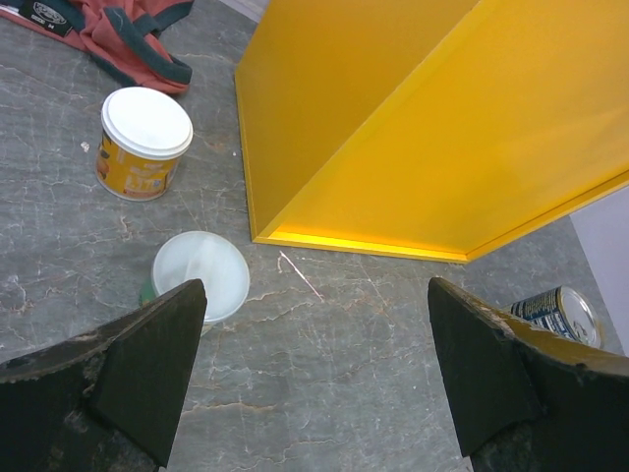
> If this image is rotated 90 degrees clockwise, would the white-lidded orange can at x=147, y=127 end up above or below the gripper?
above
> Would `dist(the short pale-lidded can at x=560, y=310) < dist(the white-lidded orange can at x=147, y=127)` evaluate to true, with dist measured from the camera?
no
> If the robot was trying to centre the red cloth at x=112, y=34, did its aim overshoot to the right?
yes
> Which is nearer the left edge of the frame, the white-lidded orange can at x=147, y=127 or the short pale-lidded can at x=560, y=310?
the white-lidded orange can
> Looking at a transparency of this image from its reverse side, is the short pale-lidded can at x=560, y=310 to the right or left?
left
> Pulled directly away from the camera, would the white-lidded orange can at x=147, y=127 lead the way ahead of the short pale-lidded can at x=560, y=310?
no
